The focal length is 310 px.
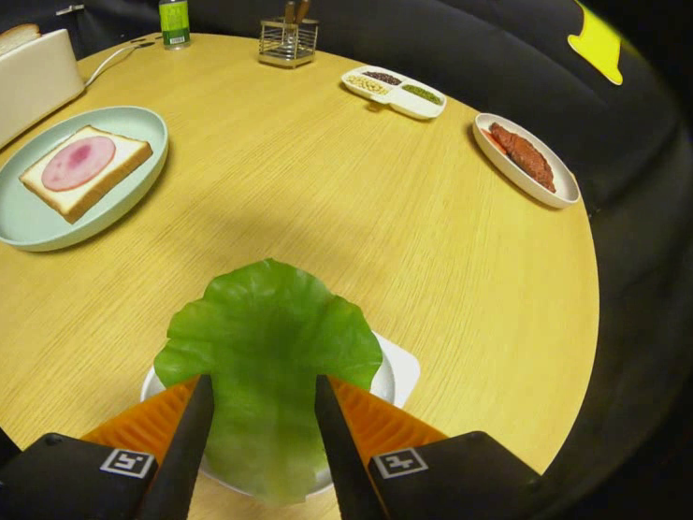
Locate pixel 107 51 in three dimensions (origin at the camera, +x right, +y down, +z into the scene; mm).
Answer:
(-557, -636, 415)

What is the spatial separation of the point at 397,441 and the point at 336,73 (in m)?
0.563

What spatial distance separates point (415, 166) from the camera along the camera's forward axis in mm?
323

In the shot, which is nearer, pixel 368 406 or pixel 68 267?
pixel 368 406

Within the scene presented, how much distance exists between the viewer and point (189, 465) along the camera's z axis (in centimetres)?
7.4

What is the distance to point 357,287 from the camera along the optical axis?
0.738ft

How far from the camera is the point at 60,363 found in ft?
0.432

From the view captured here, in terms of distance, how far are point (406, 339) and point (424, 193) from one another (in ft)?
0.558

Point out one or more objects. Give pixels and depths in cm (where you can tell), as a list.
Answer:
- white tray (404, 373): 19.4 cm
- round wooden table (320, 191): 27.0 cm
- wire holder (288, 39)
- pale green plate (39, 223): 16.6 cm
- green-labelled bottle (174, 16)
- broad green lettuce leaf (264, 350)

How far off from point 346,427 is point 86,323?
0.629 ft

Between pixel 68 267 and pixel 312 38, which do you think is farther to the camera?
pixel 312 38

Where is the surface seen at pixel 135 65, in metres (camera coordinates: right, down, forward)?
(-0.376, -0.447, 0.371)

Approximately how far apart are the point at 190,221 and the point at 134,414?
181 mm

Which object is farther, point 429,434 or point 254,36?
point 254,36

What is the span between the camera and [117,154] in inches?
7.94

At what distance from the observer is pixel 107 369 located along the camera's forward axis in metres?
0.144

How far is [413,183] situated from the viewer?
30.4 cm

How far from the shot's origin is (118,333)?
160 mm
